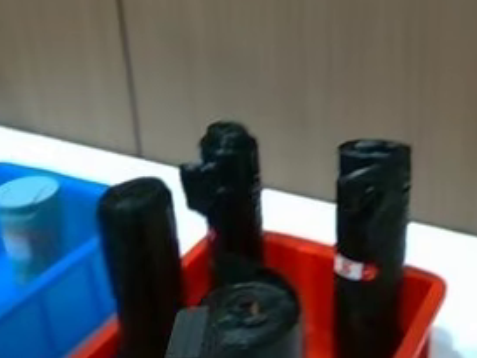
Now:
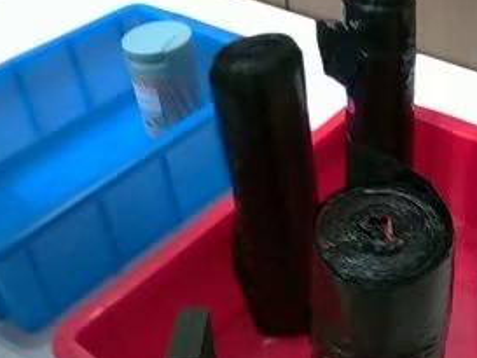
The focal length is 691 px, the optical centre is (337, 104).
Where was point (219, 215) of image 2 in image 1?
[103, 338]
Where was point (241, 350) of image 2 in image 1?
out of view
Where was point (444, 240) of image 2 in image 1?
[295, 312]
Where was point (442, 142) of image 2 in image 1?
[289, 258]
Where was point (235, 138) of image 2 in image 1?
[119, 265]
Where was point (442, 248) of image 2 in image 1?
[294, 318]
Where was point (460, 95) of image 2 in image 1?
[302, 221]
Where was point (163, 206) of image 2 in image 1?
[40, 346]
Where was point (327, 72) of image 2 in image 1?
[190, 206]
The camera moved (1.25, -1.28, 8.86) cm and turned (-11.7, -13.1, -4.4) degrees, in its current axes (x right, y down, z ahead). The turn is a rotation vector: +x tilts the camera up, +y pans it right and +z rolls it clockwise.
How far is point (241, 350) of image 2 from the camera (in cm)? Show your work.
Same point in image 1: out of view, so can't triangulate
Depth by eye ≈ 36.0 cm
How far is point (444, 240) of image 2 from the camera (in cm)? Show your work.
Same point in image 1: (295, 312)
Lens distortion: small
Without the rotation = (295, 312) rotated by (11.7, 13.1, 4.4) degrees = (443, 168)
Disparity in y = 168 - 240 = -72 px
Pixels from centre = 168 - 104 = 64 px
Depth = (focal length * move down - pixels from centre * move ahead) / disparity = (691 * (-1.28) - 64 * 8.86) / (-72) = (-884.48 - 567.04) / (-72) = -1451.52 / (-72) = 20.2 cm
